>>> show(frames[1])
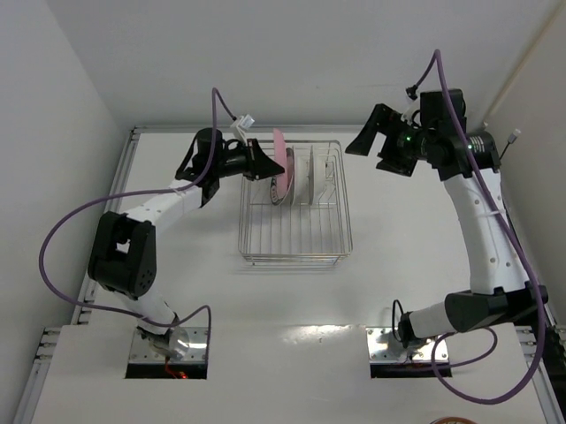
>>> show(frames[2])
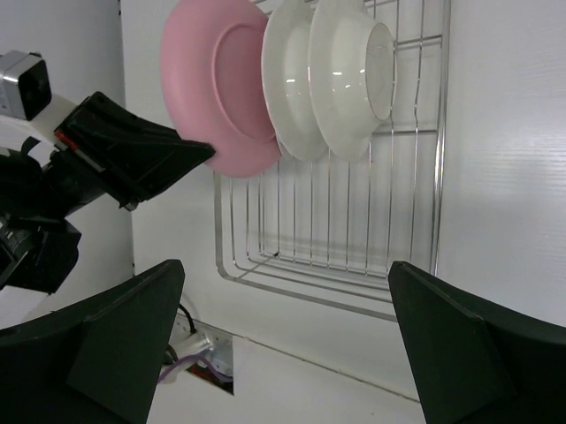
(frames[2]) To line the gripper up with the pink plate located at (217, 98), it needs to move 63mm to the left.
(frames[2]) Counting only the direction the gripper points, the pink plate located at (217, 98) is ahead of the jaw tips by 219mm.
